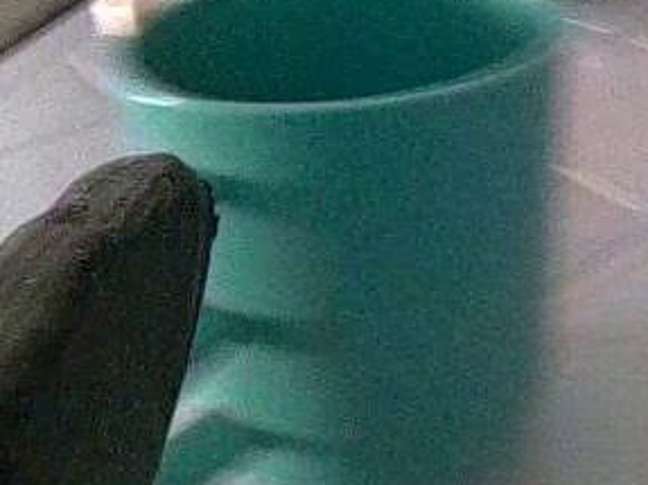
Is the camera closer to pixel (305,188) than to pixel (540,235)? Format: JSON
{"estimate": true}

Kindly provide the distance between pixel (256,208) and pixel (305,188). Measure in centimeters. Roughly is fine. Format: JSON
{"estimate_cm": 1}

Could you tell me how far apart the mug at (355,235) and pixel (163,323) really are? Measure in centimeters. Roughly is fine. Format: JSON
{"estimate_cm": 6}

For the log: distance between pixel (540,235) and pixel (348,206)? Measure in centimeters. Roughly is fine. Format: JSON
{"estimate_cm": 4}

Given pixel (251,165) and pixel (163,323), return the one closer to the camera. Format: JSON
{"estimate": "pixel (163,323)"}

Let me know the depth of the mug at (355,235). Measure in centimeters. Roughly is fine. Format: JSON
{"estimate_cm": 15}

